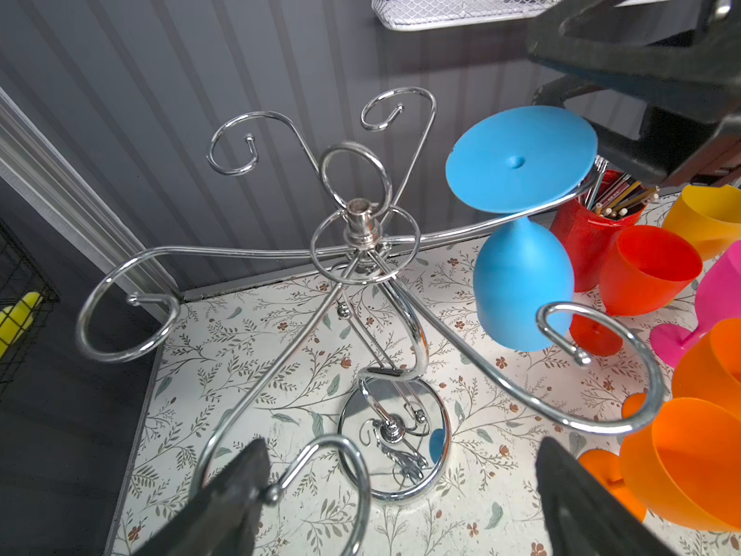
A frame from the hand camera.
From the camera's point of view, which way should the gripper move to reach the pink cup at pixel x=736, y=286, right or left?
Right
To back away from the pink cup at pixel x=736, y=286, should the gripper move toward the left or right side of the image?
Left
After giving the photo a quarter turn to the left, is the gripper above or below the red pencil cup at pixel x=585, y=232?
Below
